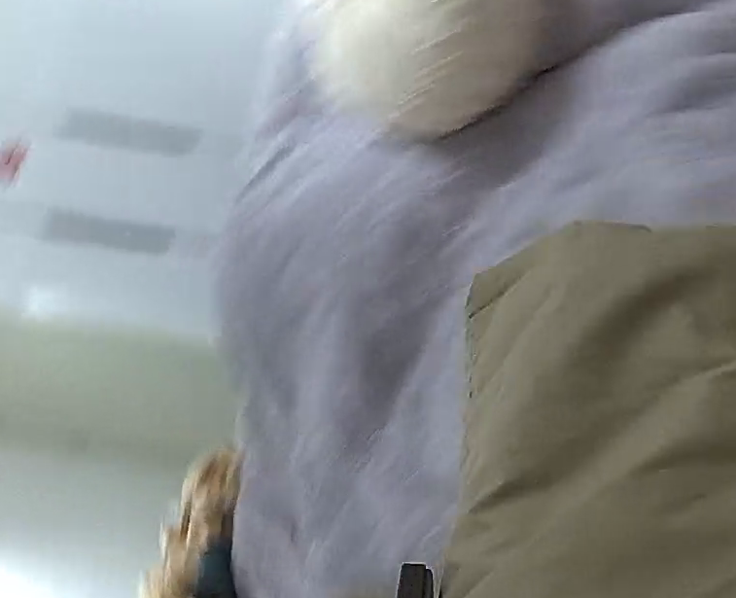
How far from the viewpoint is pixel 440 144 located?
1.747 ft

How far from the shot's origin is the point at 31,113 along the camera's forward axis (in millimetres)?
1842

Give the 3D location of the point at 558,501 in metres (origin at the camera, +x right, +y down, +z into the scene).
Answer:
(0.030, 0.031, 0.087)

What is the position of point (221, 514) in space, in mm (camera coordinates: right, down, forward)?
(-290, 400, 1074)

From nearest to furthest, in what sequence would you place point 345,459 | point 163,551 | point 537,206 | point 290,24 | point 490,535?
point 490,535, point 537,206, point 345,459, point 290,24, point 163,551

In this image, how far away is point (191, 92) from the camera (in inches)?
76.36

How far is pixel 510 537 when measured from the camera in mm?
89

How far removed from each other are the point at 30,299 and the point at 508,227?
2.15 metres

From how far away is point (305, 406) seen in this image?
701mm

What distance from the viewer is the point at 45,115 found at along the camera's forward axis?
1.85m

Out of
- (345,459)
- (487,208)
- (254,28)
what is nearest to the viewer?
(487,208)

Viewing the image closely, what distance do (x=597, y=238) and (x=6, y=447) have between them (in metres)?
3.44

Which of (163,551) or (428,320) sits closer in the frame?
(428,320)

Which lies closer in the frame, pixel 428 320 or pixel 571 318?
pixel 571 318

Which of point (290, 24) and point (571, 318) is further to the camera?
point (290, 24)

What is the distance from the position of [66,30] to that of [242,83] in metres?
0.69

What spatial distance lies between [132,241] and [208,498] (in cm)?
118.8

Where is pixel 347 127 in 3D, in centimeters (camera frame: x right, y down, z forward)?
(-2.7, -20.3, 69.0)

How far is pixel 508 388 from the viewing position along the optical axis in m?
0.11

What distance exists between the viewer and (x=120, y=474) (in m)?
2.96

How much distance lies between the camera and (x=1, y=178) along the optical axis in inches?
74.47

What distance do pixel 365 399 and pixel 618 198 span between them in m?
0.34

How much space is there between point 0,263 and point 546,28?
2.21 meters
